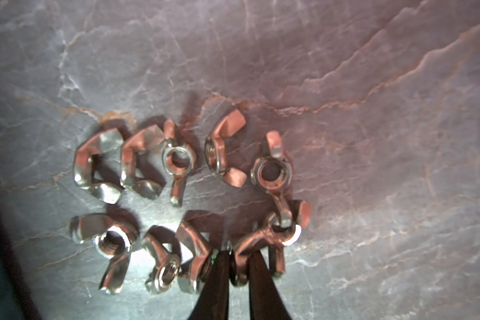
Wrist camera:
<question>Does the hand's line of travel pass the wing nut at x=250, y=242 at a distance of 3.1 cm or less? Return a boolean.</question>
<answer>true</answer>
